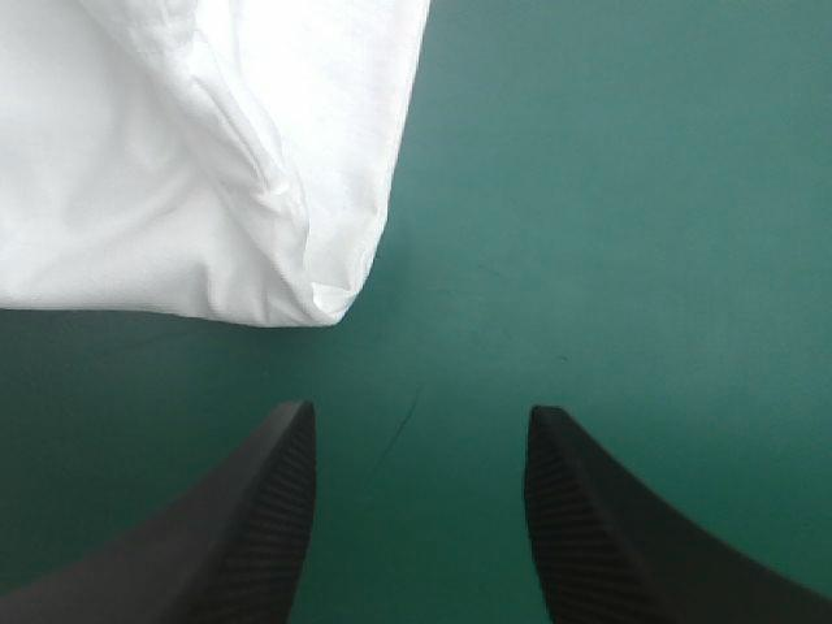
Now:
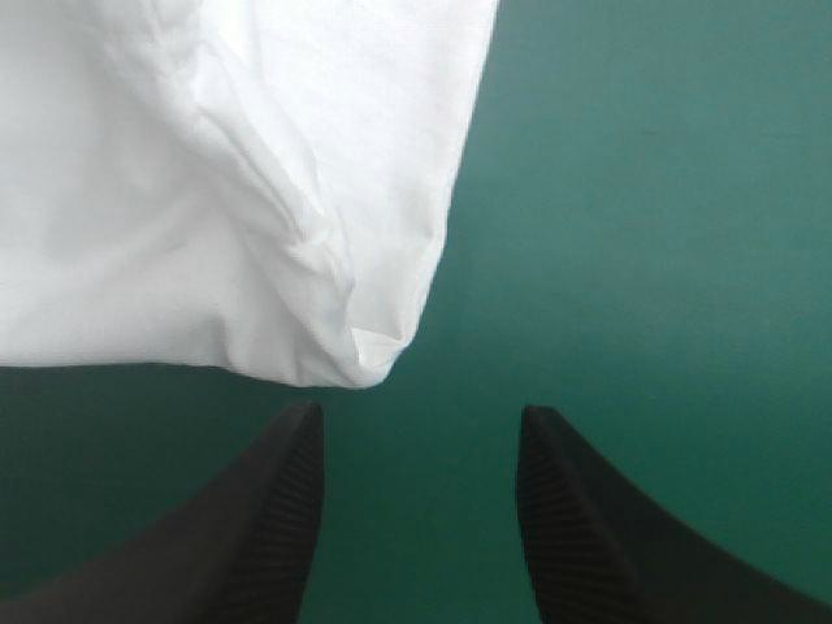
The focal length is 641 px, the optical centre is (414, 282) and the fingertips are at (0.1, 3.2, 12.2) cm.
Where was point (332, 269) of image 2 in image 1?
[291, 211]
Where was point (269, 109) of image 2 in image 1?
[244, 90]
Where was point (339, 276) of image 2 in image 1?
[297, 216]
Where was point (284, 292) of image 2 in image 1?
[254, 234]
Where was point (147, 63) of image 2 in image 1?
[157, 40]
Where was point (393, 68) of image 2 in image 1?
[342, 80]
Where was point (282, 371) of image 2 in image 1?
[253, 311]
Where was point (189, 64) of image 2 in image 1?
[186, 45]
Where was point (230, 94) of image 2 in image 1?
[216, 71]
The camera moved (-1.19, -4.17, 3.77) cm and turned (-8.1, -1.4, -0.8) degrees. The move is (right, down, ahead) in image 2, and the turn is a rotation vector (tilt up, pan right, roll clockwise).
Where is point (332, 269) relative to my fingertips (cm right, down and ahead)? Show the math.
Match in image 1: (291, 211)
Lens distortion: small
With the camera's turn undone = (291, 211) rotated by (8.1, 1.4, 0.8) degrees = (306, 116)
Parallax in y = 116 - 269 = -153 px
Pixels from centre = 116 - 282 = -166 px
Depth = (focal length * move down - pixels from centre * move ahead) / parallax = (641 * (-4.17) - (-166) * 3.77) / (-153) = (-2672.97 - (-625.82)) / (-153) = -2047.15 / (-153) = 13.4 cm
Right of the camera = (x - centre x) * depth / focal length = (332 - 414) * 13.4 / 641 = -1.7 cm
Down from the camera = (y - centre y) * depth / focal length = (269 - 282) * 13.4 / 641 = -0.3 cm
Offset = (right, down, depth) - fingertips = (-1.7, -0.3, 13.4) - (0.1, 3.2, 12.2) = (-1.8, -3.5, 1.2) cm
Between the fingers? no
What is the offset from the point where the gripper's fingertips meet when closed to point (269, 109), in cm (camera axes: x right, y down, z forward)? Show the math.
Match in image 1: (244, 90)
Lens distortion: small
With the camera's turn undone = (244, 90) rotated by (8.1, 1.4, 0.8) degrees = (255, -15)
Parallax in y = -15 - 109 = -124 px
Pixels from centre = -15 - 282 = -297 px
Depth = (focal length * move down - pixels from centre * move ahead) / parallax = (641 * (-4.17) - (-297) * 3.77) / (-124) = (-2672.97 - (-1119.69)) / (-124) = -1553.28 / (-124) = 12.5 cm
Right of the camera = (x - centre x) * depth / focal length = (269 - 414) * 12.5 / 641 = -2.8 cm
Down from the camera = (y - centre y) * depth / focal length = (109 - 282) * 12.5 / 641 = -3.4 cm
Offset = (right, down, depth) - fingertips = (-2.8, -3.4, 12.5) - (0.1, 3.2, 12.2) = (-2.9, -6.6, 0.3) cm
Between the fingers? no
